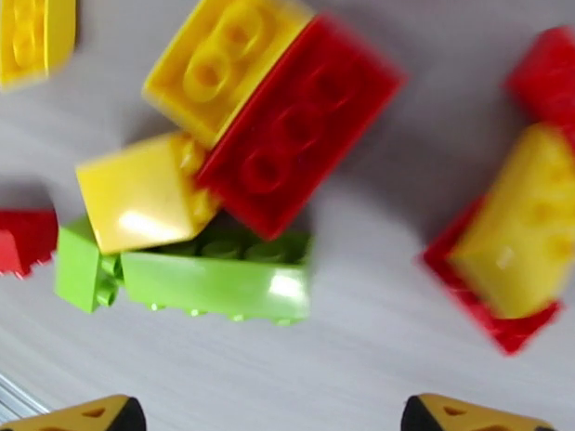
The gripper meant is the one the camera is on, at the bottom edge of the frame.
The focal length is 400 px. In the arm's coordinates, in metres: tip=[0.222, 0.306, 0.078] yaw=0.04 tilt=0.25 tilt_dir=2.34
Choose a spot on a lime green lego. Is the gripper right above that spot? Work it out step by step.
Lime green lego: pixel (231, 273)
Spot straight below the gripper: (314, 302)
Offset right in the picture ≈ -0.022 m
Offset up in the picture ≈ 0.025 m
Picture right, in the arm's axes = (cos(yaw), sin(yaw)) = (cos(0.04), sin(0.04)) = (0.999, 0.040)
Picture up, in the arm's axes = (-sin(yaw), cos(yaw)) = (-0.040, 0.999)
Move = offset right × picture right + offset up × picture up = -0.022 × (0.999, 0.040) + 0.025 × (-0.040, 0.999) = (-0.023, 0.024) m
Goal = tip + move = (0.222, 0.306) + (-0.023, 0.024) = (0.199, 0.330) m
Distance to move = √((-0.023)² + 0.024²) = 0.033 m
Lined up (within 0.02 m)? 0.033 ≥ 0.02, so no
